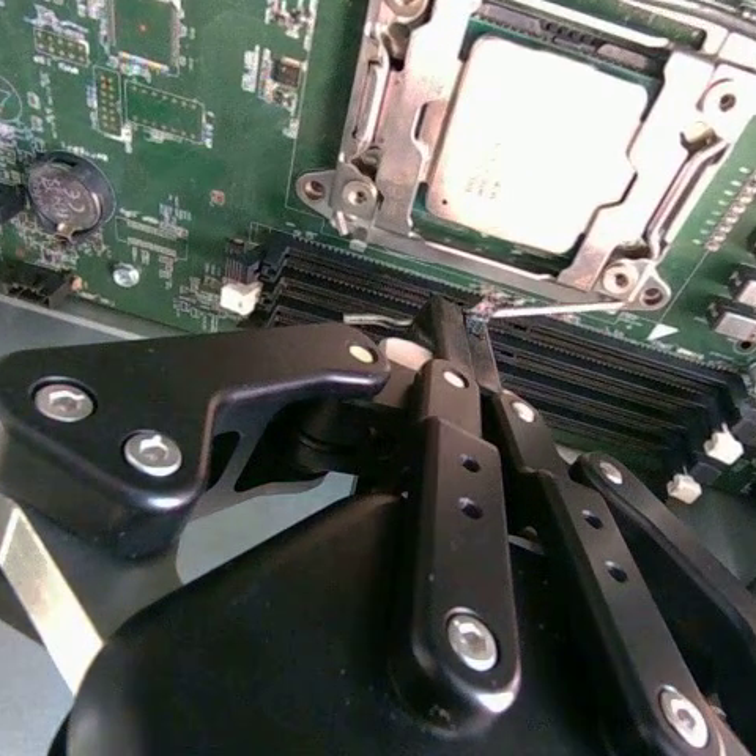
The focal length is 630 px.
width across the dull silver square cpu: 43 mm.
